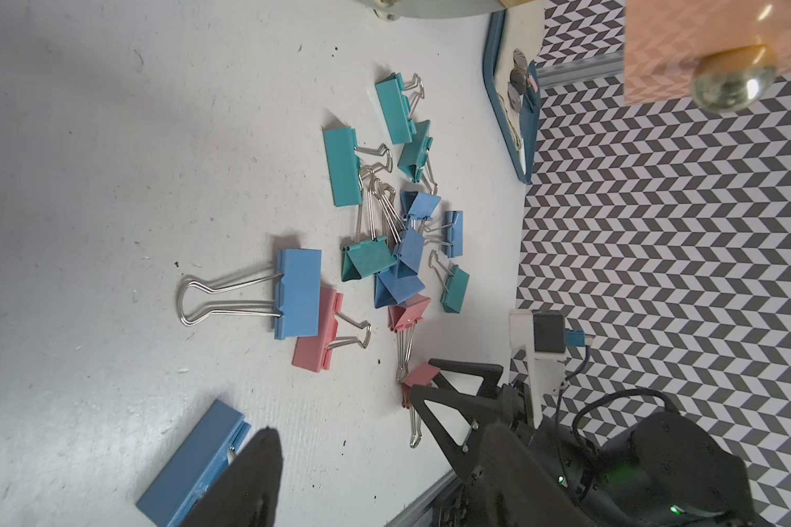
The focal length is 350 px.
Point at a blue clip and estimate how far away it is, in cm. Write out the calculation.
Location: (299, 262)
Edges: (274, 293), (319, 295)
Apparent span = sqrt((319 - 274)**2 + (295 - 293)**2) = 45 px
Physical span ~ 2.8 cm
Distance from the camera = focal length * physical span / apparent span = 350 * 2.8 / 45 = 21.8 cm
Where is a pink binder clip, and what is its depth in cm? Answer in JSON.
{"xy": [313, 350], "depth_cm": 23.1}
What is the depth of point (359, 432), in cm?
29.6
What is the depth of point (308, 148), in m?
0.236
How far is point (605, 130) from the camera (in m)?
0.747
